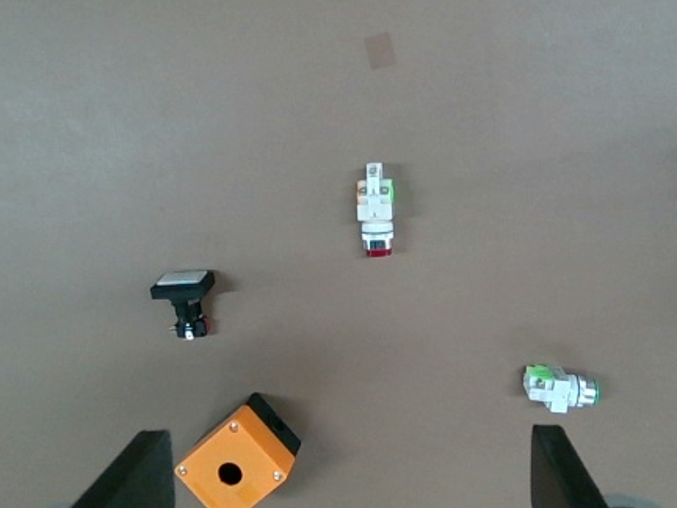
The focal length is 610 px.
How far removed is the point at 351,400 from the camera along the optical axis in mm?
592

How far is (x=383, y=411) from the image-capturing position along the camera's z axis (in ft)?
1.934

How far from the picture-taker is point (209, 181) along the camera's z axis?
0.576 m

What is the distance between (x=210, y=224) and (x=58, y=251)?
154 mm

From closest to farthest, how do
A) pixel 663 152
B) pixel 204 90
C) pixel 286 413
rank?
pixel 663 152
pixel 204 90
pixel 286 413

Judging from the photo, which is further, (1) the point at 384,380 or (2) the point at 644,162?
(1) the point at 384,380

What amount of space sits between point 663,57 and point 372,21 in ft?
0.846

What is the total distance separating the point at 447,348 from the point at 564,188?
0.599 ft

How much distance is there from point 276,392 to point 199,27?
349mm

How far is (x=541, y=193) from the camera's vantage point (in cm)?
53.1

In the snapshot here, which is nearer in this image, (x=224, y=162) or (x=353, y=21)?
(x=353, y=21)

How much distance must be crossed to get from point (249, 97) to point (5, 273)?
0.981 feet

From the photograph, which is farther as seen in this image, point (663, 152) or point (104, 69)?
point (104, 69)

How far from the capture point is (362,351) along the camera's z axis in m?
0.582

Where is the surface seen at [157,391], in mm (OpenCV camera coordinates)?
(-175, 133, 621)

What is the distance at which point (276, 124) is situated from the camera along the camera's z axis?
557 mm

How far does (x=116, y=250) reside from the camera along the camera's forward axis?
0.602m

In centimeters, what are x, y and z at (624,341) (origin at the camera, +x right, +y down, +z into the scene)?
(26.3, 8.0, 54.2)

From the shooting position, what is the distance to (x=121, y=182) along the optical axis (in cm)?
58.9

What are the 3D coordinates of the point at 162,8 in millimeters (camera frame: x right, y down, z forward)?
(-160, -224, 554)

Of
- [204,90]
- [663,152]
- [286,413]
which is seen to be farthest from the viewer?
[286,413]

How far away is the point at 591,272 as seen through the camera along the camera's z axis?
0.536m

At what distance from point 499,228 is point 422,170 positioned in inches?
3.45
